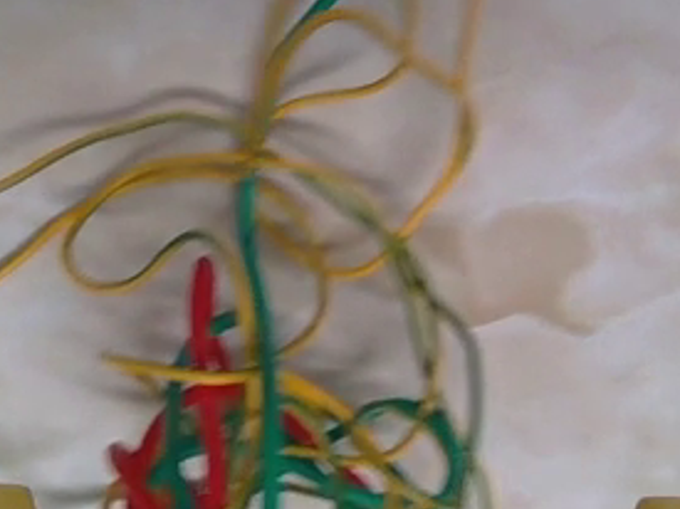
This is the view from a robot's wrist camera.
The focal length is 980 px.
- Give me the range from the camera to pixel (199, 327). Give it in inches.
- It's 7 inches away.
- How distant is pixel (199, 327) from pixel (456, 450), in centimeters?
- 6 centimeters or so.
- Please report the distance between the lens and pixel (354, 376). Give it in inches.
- Close to 8 inches.
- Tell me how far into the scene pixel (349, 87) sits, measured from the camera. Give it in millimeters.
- It's about 193 millimeters away.
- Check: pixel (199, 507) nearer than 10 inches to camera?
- Yes
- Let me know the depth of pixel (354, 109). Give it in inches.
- Maybe 8 inches.
